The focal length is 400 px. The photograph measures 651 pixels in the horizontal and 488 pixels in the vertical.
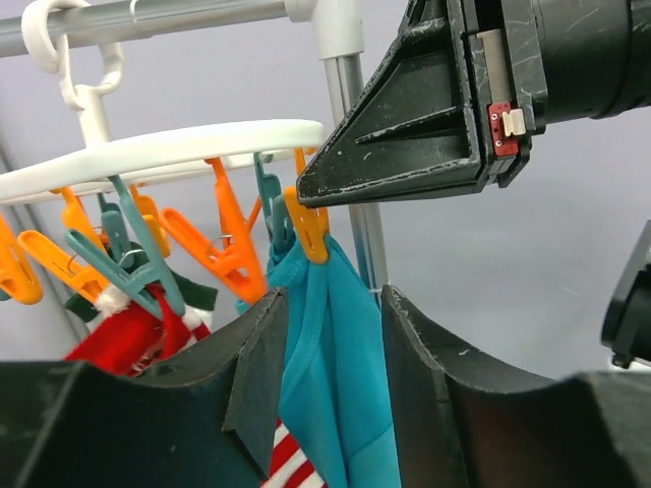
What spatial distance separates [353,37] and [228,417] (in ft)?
0.65

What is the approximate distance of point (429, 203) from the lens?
20.54 inches

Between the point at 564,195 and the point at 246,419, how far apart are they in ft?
1.71

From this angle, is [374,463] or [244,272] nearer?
[244,272]

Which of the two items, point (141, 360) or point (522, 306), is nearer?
point (141, 360)

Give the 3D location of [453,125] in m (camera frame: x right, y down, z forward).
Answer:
(0.050, -0.049, 0.162)

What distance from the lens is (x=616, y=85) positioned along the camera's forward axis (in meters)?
0.15

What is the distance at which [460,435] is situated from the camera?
5.6 centimetres

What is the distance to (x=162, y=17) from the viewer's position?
0.700 ft

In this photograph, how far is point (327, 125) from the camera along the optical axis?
50.1 cm

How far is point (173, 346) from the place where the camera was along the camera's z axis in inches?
7.61

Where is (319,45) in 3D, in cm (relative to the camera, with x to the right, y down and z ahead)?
(-0.6, -10.7, 21.2)

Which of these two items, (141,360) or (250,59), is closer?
(141,360)

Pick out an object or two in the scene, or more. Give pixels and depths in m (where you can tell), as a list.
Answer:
- teal peg (132, 280): 0.181 m
- white plastic round clip hanger (203, 142)

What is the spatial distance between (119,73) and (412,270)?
0.43 meters

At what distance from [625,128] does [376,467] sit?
454 mm

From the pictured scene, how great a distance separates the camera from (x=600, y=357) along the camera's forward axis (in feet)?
1.88

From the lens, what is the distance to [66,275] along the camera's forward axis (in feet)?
0.66
